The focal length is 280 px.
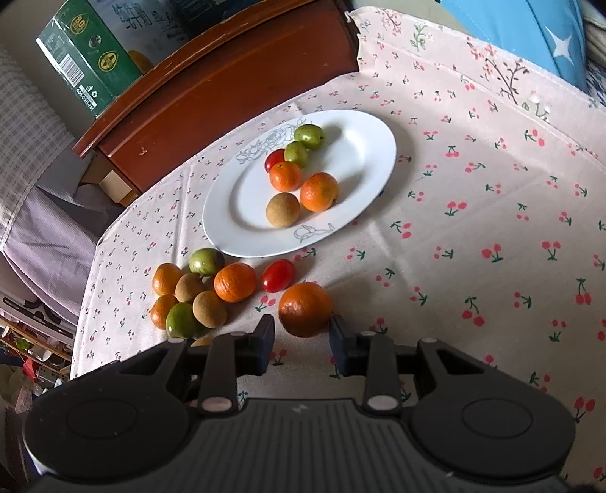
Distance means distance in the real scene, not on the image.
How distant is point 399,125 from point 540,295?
0.215 m

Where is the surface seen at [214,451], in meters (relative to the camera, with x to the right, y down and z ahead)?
(-0.016, 0.037, 0.041)

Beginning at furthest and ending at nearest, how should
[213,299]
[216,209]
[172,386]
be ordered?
[216,209]
[213,299]
[172,386]

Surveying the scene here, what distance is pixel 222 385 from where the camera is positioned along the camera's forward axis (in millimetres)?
65

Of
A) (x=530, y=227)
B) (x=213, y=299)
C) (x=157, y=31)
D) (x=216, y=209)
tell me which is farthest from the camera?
(x=157, y=31)

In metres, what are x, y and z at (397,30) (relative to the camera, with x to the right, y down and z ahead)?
(0.110, -0.249, 0.226)

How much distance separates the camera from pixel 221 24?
0.266 m

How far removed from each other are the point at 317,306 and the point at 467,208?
12.6 cm

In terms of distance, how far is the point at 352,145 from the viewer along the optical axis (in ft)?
0.852

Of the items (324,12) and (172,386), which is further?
(324,12)

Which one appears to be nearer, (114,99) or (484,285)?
(484,285)

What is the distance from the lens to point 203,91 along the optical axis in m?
0.346

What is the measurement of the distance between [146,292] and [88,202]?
0.423 m

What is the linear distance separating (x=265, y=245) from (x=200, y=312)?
74 mm

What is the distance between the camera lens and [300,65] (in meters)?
0.347

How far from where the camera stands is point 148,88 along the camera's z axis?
0.304m

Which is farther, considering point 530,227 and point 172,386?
point 530,227

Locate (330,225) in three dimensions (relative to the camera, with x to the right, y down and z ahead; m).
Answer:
(0.023, -0.021, 0.202)

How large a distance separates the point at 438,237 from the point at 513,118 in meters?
0.123

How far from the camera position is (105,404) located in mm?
47

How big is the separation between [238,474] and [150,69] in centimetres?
46.0

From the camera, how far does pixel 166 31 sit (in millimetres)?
370

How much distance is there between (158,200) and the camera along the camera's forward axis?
408mm
